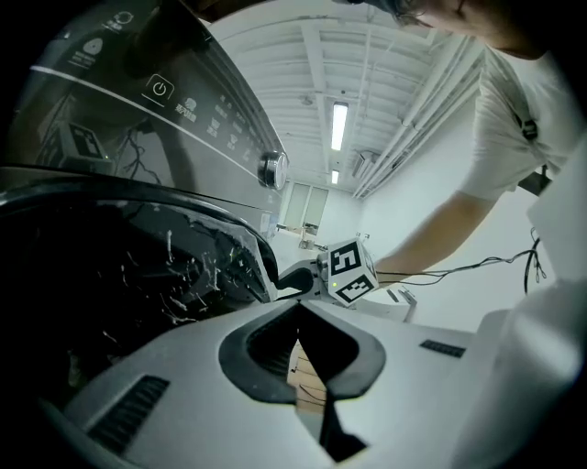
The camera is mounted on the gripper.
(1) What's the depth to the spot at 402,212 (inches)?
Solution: Looks like 87.1 inches.
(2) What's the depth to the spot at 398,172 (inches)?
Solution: Looks like 98.3 inches.
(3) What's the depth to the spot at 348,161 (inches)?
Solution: Looks like 131.0 inches.
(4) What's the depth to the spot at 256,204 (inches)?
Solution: Looks like 8.0 inches.
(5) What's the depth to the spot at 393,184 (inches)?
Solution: Looks like 107.2 inches.
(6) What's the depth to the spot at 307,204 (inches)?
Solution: Looks like 204.5 inches.
